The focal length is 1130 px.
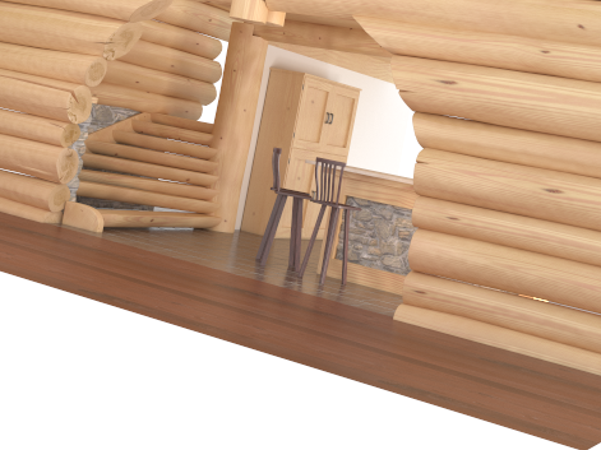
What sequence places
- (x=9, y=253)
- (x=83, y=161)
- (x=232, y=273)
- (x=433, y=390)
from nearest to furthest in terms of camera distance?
1. (x=433, y=390)
2. (x=9, y=253)
3. (x=232, y=273)
4. (x=83, y=161)

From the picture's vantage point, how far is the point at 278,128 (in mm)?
16218

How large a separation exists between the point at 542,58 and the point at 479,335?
2.55m

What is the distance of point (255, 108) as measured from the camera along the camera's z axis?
15818mm

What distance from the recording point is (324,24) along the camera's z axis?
15017mm

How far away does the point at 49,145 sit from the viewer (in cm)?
1289

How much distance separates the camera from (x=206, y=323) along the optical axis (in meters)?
8.59

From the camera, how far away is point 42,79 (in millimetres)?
13022

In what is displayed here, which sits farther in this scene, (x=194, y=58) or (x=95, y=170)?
(x=194, y=58)

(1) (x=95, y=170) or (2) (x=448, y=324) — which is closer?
(2) (x=448, y=324)

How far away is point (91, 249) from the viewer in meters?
11.4

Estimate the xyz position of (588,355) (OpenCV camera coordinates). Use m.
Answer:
(2.46, 1.10, 9.82)

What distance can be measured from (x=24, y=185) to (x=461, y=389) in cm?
684

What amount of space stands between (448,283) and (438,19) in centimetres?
248

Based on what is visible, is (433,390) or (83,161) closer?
(433,390)

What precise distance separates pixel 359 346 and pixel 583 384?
72.0 inches

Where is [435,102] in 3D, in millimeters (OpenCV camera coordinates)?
(1265, -1145, 10543)

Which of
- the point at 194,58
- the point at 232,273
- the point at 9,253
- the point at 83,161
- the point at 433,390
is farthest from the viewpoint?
the point at 194,58

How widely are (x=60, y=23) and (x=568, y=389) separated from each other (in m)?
7.31

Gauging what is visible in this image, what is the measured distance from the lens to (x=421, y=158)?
1060 centimetres

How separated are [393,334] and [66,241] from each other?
3791 mm

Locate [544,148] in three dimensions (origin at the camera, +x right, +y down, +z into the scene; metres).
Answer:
(2.18, -0.69, 10.14)

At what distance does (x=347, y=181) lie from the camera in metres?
12.9
